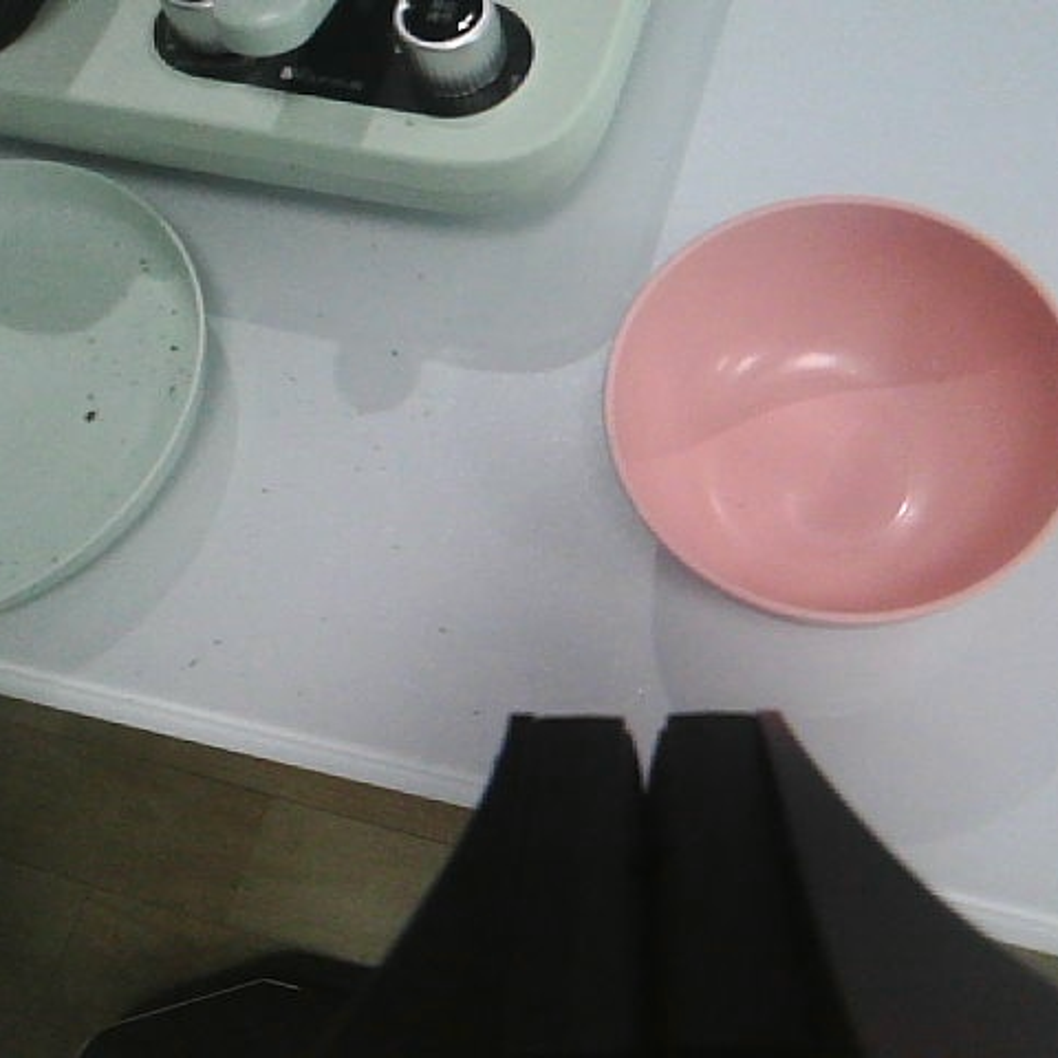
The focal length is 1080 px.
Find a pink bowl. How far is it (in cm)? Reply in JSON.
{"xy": [845, 408], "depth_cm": 35.8}
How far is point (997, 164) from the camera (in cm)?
40.4
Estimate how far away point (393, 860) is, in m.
1.09
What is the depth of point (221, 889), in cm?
109.2
